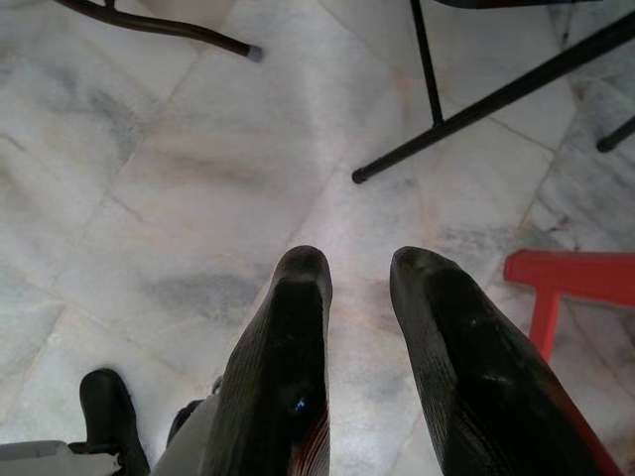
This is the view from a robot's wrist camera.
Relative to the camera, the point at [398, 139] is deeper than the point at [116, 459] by 14.6 cm.
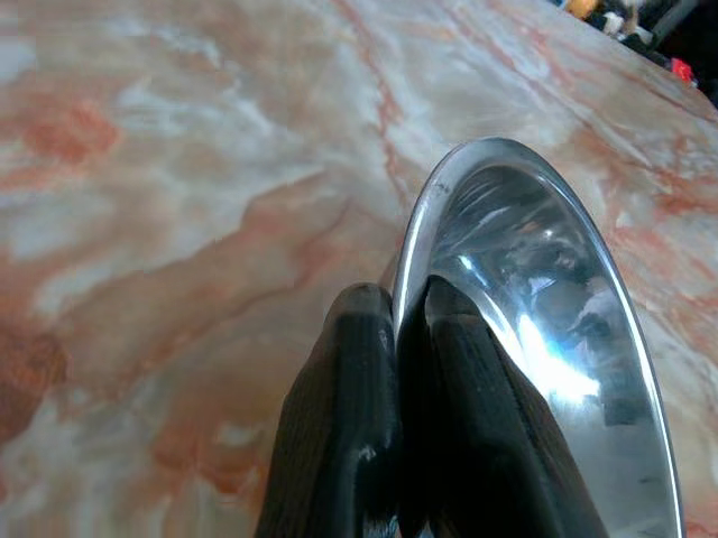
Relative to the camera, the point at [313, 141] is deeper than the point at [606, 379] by 5.9 cm.
